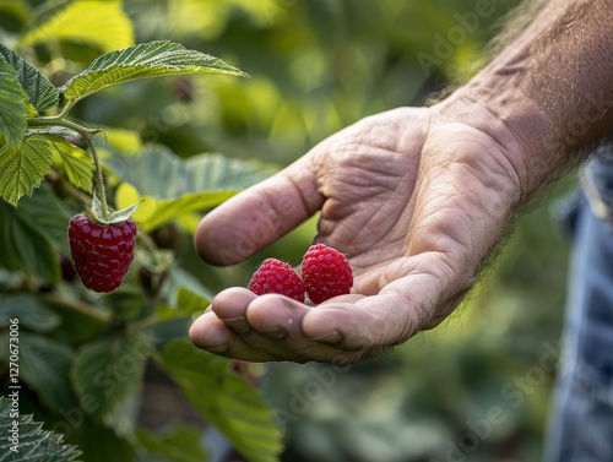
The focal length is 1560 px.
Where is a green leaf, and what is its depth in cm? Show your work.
Location: (144, 68)
Edge pixels: (60, 90), (239, 70)
Size in the image = sqrt((239 - 60)^2 + (90 - 70)^2) = 180 px
Actual size: about 5.4 cm
Distance from the camera = focal length * actual size / size in the image = 1560 * 5.4 / 180 = 46.8 cm
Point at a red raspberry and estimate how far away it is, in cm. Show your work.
Location: (101, 251)
Edge pixels: (86, 215), (112, 289)
Size in the image = sqrt((112 - 86)^2 + (289 - 215)^2) = 78 px
Actual size: about 2.5 cm
Distance from the camera = focal length * actual size / size in the image = 1560 * 2.5 / 78 = 50.0 cm
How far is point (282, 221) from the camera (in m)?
0.604
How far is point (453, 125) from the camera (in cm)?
60.5
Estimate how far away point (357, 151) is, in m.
0.614
